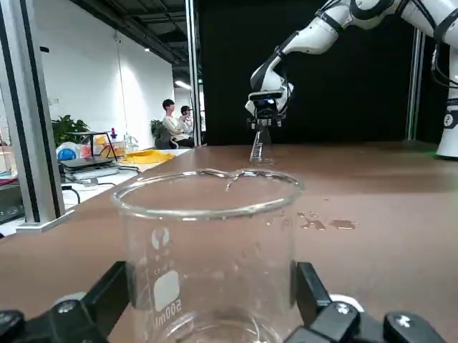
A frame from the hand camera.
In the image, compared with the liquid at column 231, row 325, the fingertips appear higher.
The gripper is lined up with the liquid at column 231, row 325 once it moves 1 centimetre right and 3 centimetres down.
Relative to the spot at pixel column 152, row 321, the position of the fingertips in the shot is higher.
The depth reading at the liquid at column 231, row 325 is 15 centimetres.
